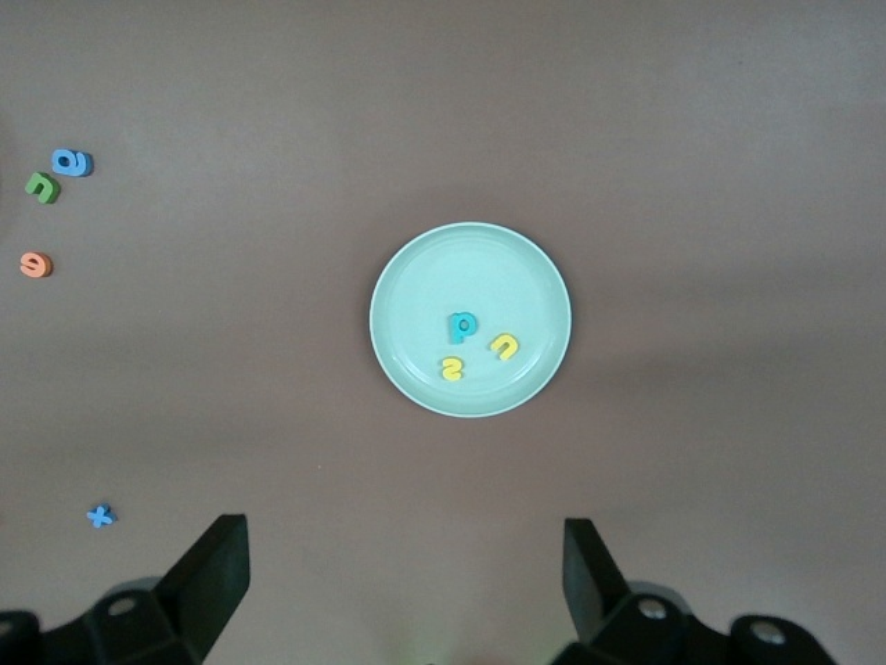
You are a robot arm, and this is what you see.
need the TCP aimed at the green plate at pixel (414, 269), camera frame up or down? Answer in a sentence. That's a move up.
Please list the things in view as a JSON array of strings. ["turquoise plate", "light blue letter p piece", "yellow n-shaped piece", "yellow piece shaped like an s or a 2", "blue letter a piece", "green n-shaped piece", "orange s-shaped piece", "blue cross-shaped piece", "two black gripper fingers"]
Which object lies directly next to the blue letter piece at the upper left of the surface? A green piece shaped like the letter n lies directly next to it.
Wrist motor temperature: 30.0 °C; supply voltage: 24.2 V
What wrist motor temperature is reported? 30.0 °C
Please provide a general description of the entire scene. The photo shows a plain greyish-brown surface viewed from above, with a round, pale turquoise plate near the centre holding a few small coloured character-shaped pieces. Several more such pieces are scattered along the left side. Two dark gripper fingers extend into view from the bottom edge.
